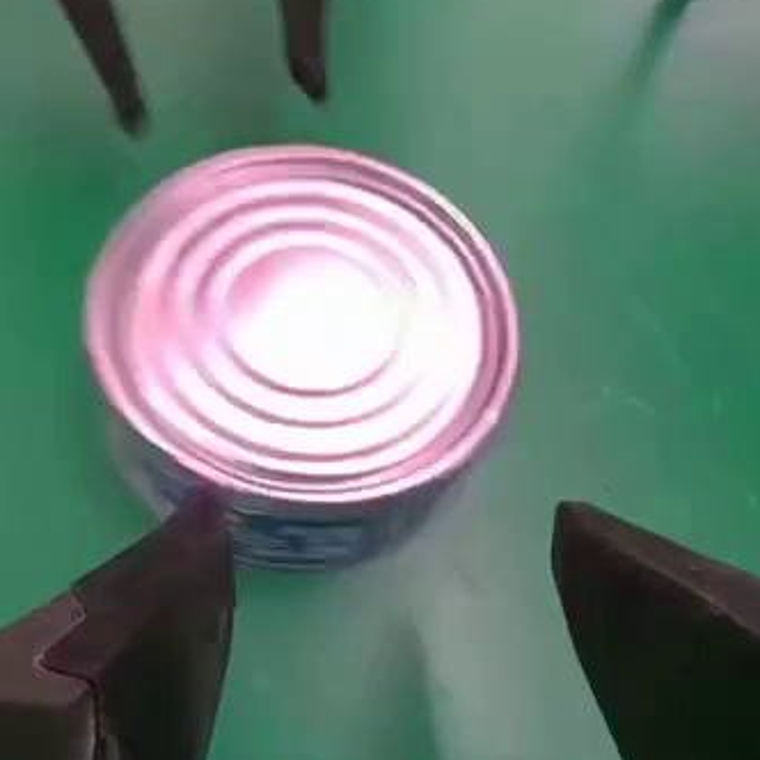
Q1. To center the silver-lidded tin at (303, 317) on the gripper's axis, what sideways and vertical motion is required?
A1. Left 0.6 inches and up 0.9 inches.

Q2. How far is the silver-lidded tin in front of your fingers, counting only the gripper's forward direction?
A2. 1.4 inches.

